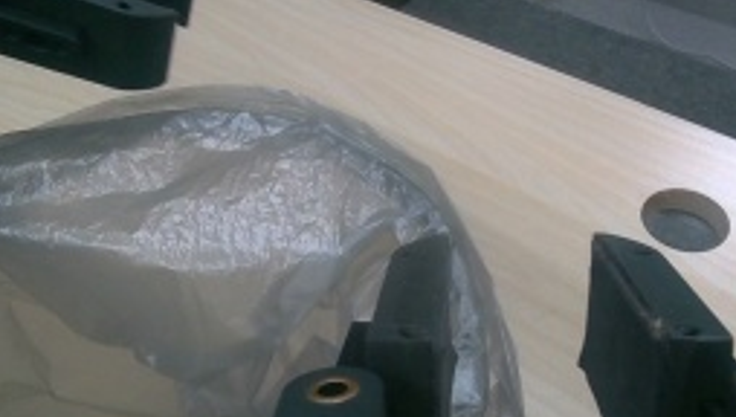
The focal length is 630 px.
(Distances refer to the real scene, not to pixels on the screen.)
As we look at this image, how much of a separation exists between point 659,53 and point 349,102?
4.398 feet

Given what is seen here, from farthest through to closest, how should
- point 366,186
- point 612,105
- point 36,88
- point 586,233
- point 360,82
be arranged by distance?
point 36,88, point 360,82, point 612,105, point 586,233, point 366,186

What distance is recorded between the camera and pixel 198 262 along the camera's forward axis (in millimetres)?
156

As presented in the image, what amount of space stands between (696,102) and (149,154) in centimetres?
146.8

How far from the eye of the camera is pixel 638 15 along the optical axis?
165.0 cm

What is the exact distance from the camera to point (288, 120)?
177 millimetres

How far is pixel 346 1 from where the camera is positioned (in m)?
0.559

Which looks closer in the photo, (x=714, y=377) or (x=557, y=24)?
(x=714, y=377)

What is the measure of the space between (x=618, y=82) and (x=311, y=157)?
145.5cm

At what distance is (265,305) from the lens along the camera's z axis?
6.12 inches

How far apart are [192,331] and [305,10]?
440mm

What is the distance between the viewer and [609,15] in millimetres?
1665

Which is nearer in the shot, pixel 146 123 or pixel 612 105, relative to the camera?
pixel 146 123

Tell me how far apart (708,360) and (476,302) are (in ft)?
0.177

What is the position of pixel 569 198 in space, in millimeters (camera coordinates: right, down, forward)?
(122, -6, 368)

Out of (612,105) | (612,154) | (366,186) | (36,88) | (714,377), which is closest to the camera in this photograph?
(714,377)

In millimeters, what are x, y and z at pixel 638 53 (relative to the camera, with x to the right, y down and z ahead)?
(686, -395, 1533)

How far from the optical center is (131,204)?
165 millimetres

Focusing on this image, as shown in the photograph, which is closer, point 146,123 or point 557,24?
point 146,123

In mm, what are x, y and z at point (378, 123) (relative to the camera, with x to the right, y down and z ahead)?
(9, -58, 439)

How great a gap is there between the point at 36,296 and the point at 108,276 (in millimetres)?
29

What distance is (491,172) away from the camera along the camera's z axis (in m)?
0.392

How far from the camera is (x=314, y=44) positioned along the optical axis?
0.518 meters
